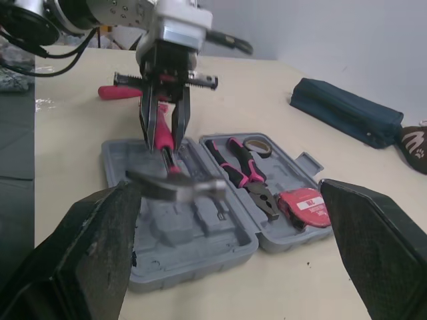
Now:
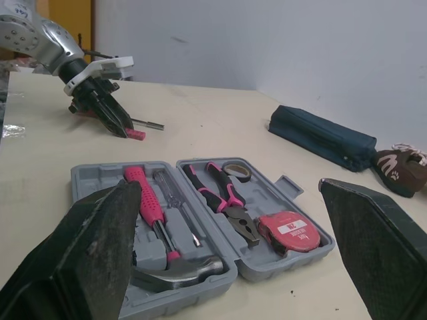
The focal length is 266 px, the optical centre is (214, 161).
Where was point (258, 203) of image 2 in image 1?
[278, 179]
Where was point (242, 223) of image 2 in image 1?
[263, 198]
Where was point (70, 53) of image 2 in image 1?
moved
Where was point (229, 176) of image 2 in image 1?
[251, 151]
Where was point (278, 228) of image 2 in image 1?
[297, 204]
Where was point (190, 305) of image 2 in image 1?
[215, 271]
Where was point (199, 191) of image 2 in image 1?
[222, 166]
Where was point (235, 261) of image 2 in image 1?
[256, 234]
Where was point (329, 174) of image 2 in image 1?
[350, 150]
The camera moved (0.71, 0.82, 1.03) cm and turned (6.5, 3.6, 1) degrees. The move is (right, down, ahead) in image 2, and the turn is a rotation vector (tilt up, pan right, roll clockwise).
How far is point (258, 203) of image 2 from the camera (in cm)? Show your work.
Match in image 1: (278, 179)
Lens distortion: small
Without the rotation = (278, 179) rotated by (-6.5, -3.6, -1) degrees = (262, 208)
Shift in y = 208 - 203 = 5 px, too small to triangulate
Depth: about 34.1 cm
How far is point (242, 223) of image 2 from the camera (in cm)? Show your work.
Match in image 1: (263, 198)
Lens distortion: small
Without the rotation = (263, 198) rotated by (-6.5, -3.6, -1) degrees = (248, 228)
Shift in x = 248 - 242 = 6 px, too small to triangulate
Depth: about 29.6 cm
